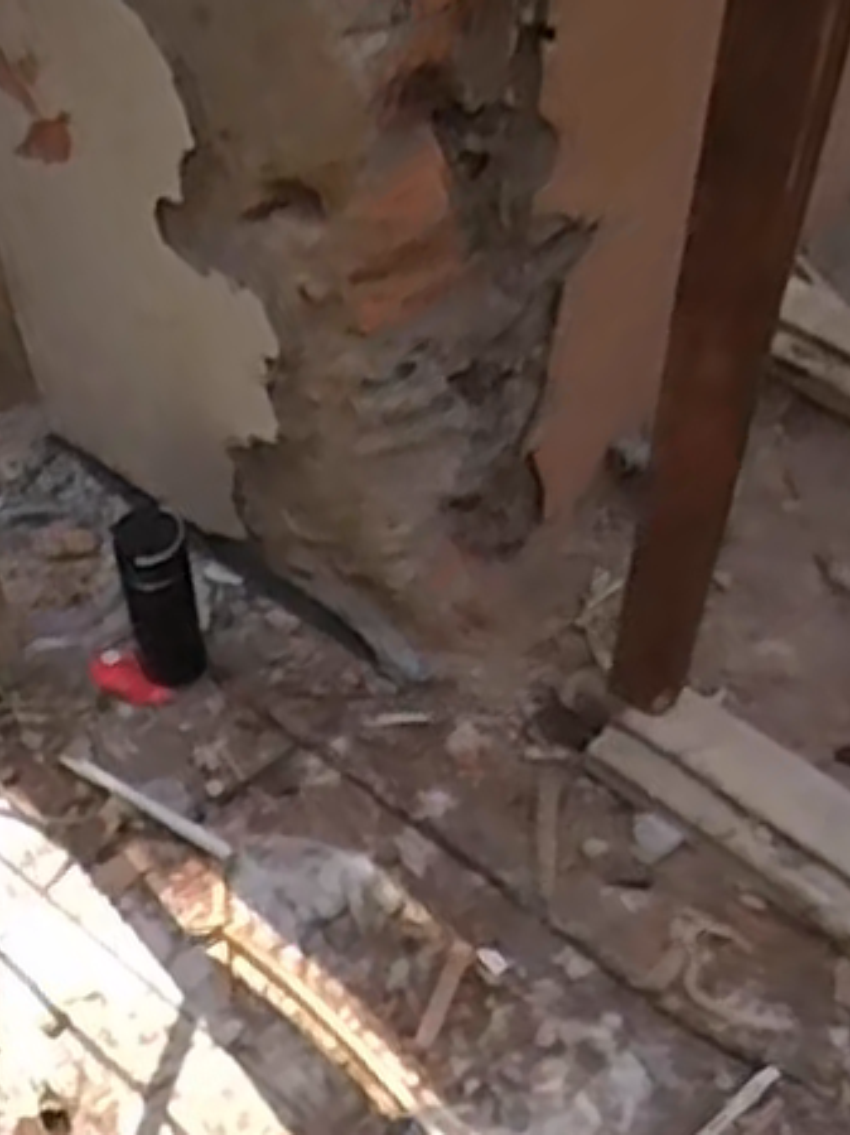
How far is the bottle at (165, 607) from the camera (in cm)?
156.3
